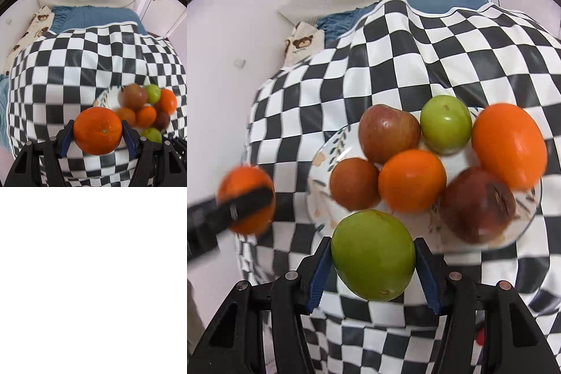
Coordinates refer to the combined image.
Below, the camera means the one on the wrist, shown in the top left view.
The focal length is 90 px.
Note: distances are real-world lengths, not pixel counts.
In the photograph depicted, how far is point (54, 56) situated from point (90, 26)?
2.630 ft

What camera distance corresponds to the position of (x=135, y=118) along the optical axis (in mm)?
178

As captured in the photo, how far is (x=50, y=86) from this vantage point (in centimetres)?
17.9

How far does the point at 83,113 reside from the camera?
10.2 centimetres

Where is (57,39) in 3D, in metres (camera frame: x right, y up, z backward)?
(-0.096, 0.146, -0.190)

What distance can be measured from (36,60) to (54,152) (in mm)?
206

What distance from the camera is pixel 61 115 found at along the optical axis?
0.579ft

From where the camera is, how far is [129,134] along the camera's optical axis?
79mm

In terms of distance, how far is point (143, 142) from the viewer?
0.200ft

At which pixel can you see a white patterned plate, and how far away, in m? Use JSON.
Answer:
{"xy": [104, 94], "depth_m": 0.219}

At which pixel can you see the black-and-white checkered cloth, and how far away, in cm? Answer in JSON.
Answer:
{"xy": [68, 69], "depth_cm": 19.2}

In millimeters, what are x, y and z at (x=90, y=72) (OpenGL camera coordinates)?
(-6, 50, -207)

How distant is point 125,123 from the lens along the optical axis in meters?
0.098

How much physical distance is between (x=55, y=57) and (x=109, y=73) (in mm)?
137

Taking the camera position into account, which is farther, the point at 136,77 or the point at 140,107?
the point at 136,77

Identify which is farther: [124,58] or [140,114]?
[124,58]

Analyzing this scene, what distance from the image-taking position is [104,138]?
0.083 meters

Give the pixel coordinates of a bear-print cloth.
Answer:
[37, 24]

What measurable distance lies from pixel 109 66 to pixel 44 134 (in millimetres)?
224

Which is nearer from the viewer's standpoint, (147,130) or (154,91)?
(147,130)

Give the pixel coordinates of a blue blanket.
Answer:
(97, 16)
